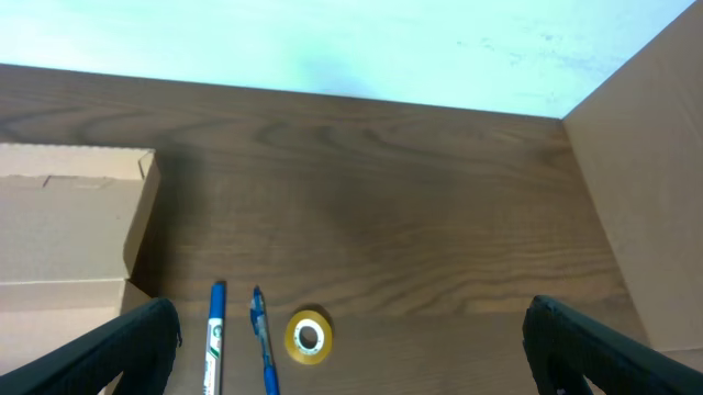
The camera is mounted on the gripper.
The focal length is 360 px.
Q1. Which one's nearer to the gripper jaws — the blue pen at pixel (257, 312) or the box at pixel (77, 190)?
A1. the blue pen

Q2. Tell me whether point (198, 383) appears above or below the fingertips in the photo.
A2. below

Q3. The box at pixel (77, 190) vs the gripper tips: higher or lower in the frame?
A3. higher

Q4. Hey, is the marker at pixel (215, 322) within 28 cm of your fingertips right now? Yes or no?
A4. no

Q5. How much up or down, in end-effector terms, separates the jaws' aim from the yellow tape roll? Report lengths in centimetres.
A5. 25.1 cm down

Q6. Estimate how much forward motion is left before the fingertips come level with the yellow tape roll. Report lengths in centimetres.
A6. 21.6 cm

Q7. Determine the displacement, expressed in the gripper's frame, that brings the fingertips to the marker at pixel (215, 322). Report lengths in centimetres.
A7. 14.9 cm left, then 22.0 cm down, then 22.7 cm forward

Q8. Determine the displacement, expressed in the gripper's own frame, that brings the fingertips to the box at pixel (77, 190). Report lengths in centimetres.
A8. 29.1 cm left, then 8.0 cm down, then 27.1 cm forward

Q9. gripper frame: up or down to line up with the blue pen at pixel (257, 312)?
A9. down

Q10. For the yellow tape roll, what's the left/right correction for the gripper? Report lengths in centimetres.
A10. 4.5 cm left

